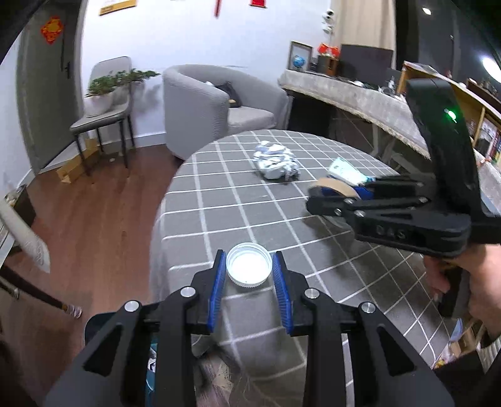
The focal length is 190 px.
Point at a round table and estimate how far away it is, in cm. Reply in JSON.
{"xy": [219, 203], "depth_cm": 20.3}
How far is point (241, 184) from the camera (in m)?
0.23
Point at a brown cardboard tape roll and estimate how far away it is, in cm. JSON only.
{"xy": [337, 184], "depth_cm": 16.6}
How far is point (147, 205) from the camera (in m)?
0.92
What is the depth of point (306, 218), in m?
0.20
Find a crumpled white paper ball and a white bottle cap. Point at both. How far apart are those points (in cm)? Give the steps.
Crumpled white paper ball: at (276, 162), depth ≈ 23.0 cm
White bottle cap: at (249, 272), depth ≈ 12.4 cm
Gap across the image ≈ 10.3 cm
Depth gap = 23.0 - 12.4 = 10.6 cm
Straight-line distance = sqrt(gap across the image^2 + depth gap^2) = sqrt(10.3^2 + 10.6^2) = 14.8 cm
